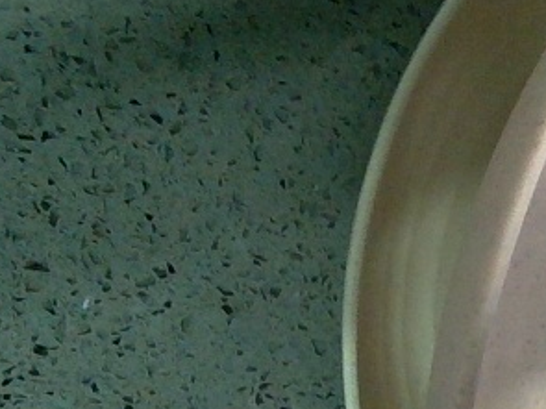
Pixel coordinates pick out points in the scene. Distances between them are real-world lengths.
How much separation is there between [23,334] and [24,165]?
0.108 ft

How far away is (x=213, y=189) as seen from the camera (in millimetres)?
158

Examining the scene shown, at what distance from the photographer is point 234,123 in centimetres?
16.0

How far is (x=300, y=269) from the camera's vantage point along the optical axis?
0.16 metres

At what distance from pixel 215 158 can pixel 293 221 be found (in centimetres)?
2.1

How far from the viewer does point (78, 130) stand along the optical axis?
153 mm

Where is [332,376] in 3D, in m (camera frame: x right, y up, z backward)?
(0.013, -0.039, -0.164)

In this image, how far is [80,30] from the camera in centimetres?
15.4

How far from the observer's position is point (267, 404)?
16.0 cm

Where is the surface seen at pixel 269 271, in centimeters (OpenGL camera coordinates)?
(-0.1, -1.5, -16.1)

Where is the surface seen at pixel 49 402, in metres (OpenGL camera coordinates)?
(-0.045, -0.040, -0.151)

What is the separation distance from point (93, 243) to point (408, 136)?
0.07 m

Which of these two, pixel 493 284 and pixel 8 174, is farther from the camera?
pixel 8 174

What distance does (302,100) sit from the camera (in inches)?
6.41

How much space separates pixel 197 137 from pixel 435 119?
4.9 cm

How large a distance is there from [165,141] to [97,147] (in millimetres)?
13

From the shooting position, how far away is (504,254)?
0.08 metres

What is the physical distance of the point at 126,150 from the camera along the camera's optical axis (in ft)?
0.51

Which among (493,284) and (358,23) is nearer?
(493,284)
